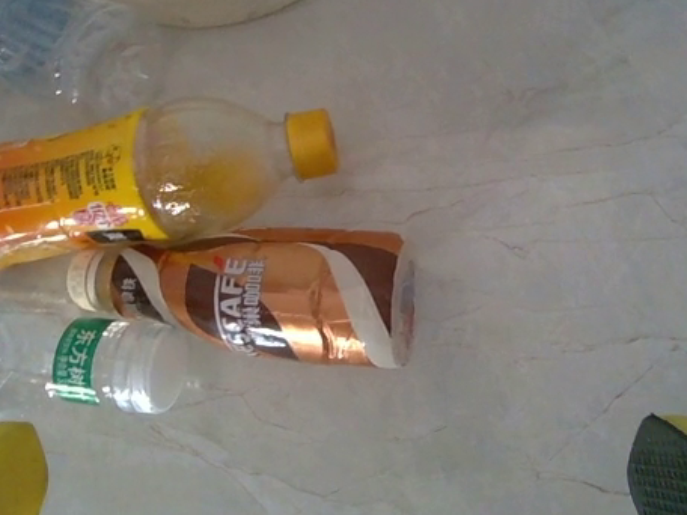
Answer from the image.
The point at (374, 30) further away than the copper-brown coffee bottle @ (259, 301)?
yep
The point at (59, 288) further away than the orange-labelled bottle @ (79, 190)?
yep
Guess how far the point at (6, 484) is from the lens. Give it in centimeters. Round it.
8 cm, roughly.
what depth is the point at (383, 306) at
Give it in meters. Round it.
Maybe 0.22 m.
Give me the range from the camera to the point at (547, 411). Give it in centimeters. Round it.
I'd estimate 27 cm.
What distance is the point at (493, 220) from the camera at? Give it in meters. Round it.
I'd say 0.28 m.
